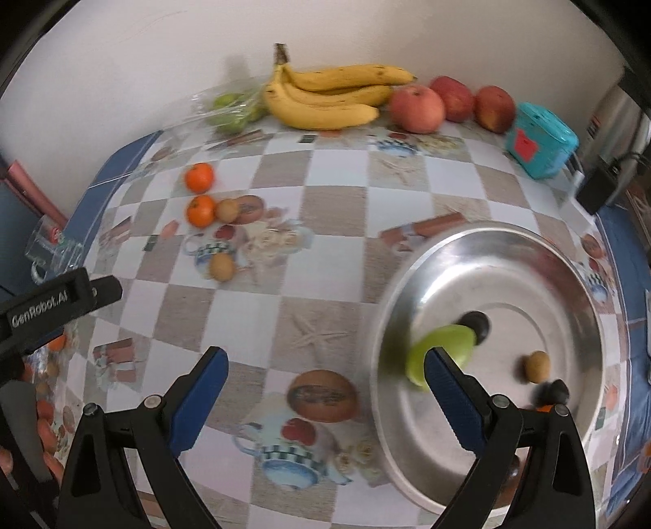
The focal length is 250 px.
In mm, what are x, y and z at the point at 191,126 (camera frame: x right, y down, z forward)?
(-209, -240, 297)

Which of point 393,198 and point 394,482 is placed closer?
point 394,482

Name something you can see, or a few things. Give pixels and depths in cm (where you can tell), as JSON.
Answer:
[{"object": "teal box", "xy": [541, 140]}, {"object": "green mango", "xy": [455, 336], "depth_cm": 14.3}, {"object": "steel bowl", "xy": [569, 285]}, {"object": "kettle", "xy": [618, 114]}, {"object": "small brown fruit", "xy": [536, 366]}, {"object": "black adapter", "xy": [602, 183]}]

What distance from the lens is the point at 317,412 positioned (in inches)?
6.48

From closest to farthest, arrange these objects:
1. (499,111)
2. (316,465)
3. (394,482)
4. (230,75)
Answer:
(394,482) < (316,465) < (499,111) < (230,75)

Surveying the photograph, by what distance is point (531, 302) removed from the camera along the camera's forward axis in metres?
0.169

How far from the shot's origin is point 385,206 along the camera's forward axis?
0.229 m

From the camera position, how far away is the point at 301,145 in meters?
0.284

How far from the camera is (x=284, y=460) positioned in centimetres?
14.9

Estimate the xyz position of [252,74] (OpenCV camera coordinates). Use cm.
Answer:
(-13.3, -37.6, 32.9)

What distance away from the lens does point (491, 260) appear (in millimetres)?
184

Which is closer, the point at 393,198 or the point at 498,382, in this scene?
the point at 498,382

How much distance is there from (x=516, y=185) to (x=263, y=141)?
13.41 inches

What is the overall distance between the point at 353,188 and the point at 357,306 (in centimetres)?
12.4

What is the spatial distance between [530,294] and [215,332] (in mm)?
288

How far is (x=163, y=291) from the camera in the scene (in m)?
0.227

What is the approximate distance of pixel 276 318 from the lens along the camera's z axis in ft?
0.654

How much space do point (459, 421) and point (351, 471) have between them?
116 mm
